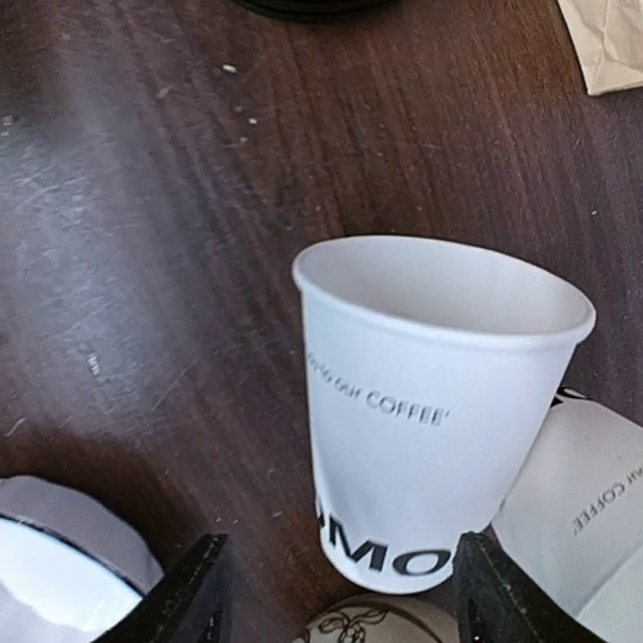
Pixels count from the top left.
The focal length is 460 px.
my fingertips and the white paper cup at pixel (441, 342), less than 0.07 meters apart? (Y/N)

Y.

